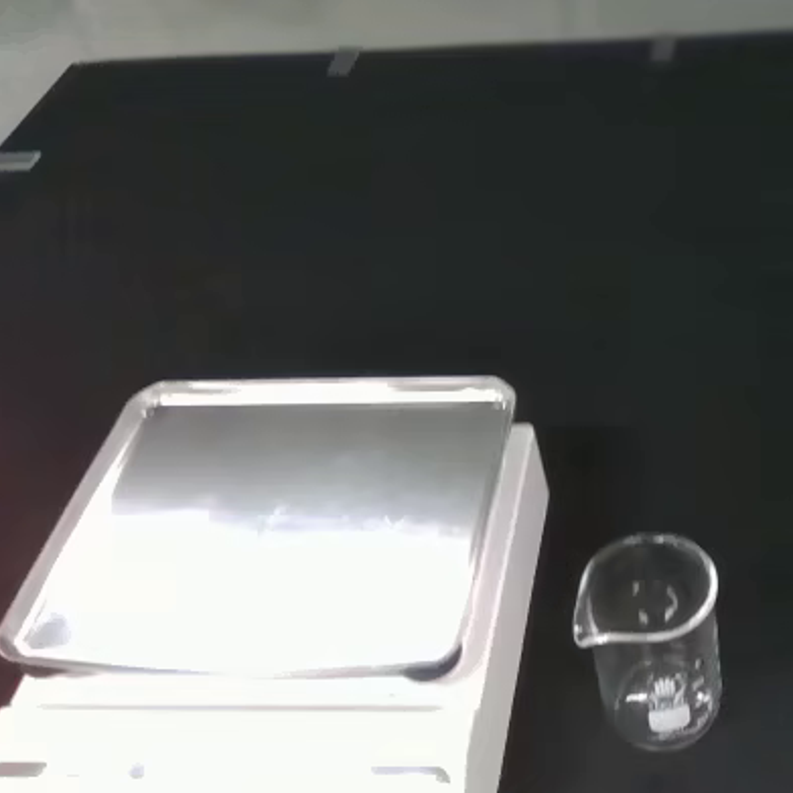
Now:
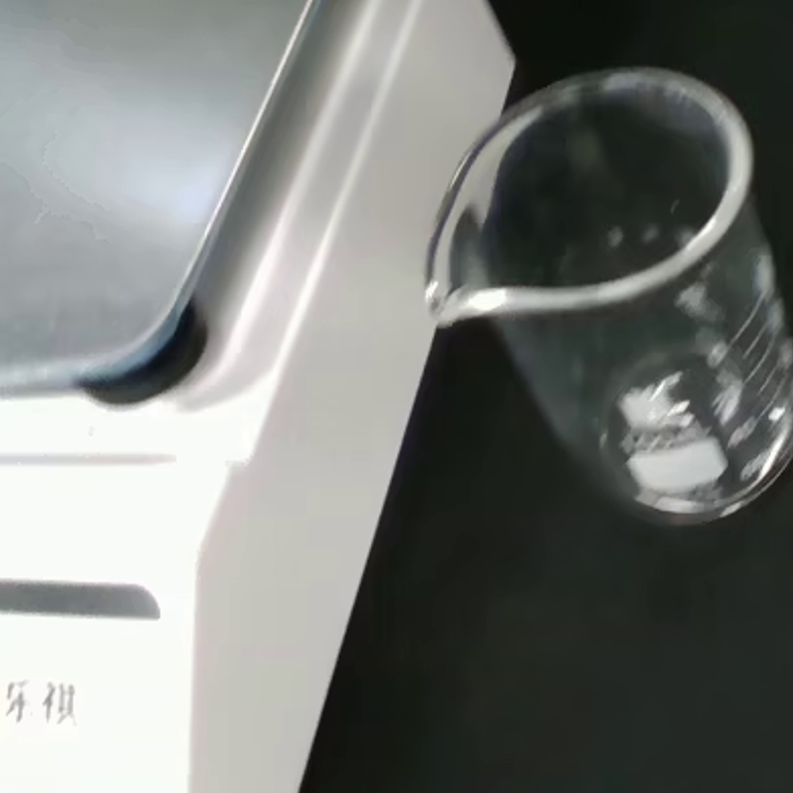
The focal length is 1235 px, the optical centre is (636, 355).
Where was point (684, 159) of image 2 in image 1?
[685, 575]
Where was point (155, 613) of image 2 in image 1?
[447, 780]
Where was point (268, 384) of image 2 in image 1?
[482, 671]
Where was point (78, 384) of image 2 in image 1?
[402, 671]
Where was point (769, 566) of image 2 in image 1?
[707, 773]
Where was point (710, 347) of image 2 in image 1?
[694, 662]
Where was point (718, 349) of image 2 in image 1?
[697, 663]
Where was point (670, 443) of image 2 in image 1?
[669, 706]
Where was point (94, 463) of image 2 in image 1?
[402, 708]
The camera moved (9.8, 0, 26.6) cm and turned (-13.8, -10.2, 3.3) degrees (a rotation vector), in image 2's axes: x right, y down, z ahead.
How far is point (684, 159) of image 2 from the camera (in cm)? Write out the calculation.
In image 1: (685, 575)
Lens distortion: small
Corrected for the turn = (685, 575) rotated by (13.8, 10.2, -3.3) degrees = (912, 267)
Parallax in x = 912 - 684 = 228 px
Pixels from centre = 912 - 636 = 276 px
Depth = (focal length × move right - pixels from centre × move ahead) / parallax = (1235 × 9.8 - 276 × 26.6) / 228 = (12103 - 7341.6) / 228 = 4761.4 / 228 = 20.9 cm
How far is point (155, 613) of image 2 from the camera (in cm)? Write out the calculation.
In image 1: (447, 780)
Lens distortion: small
Corrected for the turn = (447, 780) rotated by (13.8, 10.2, -3.3) degrees = (688, 468)
Parallax in x = 688 - 155 = 533 px
Pixels from centre = 688 - 636 = 52 px
Depth = (focal length × move right - pixels from centre × move ahead) / parallax = (1235 × 9.8 - 52 × 26.6) / 533 = (12103 - 1383.2) / 533 = 10719.8 / 533 = 20.1 cm
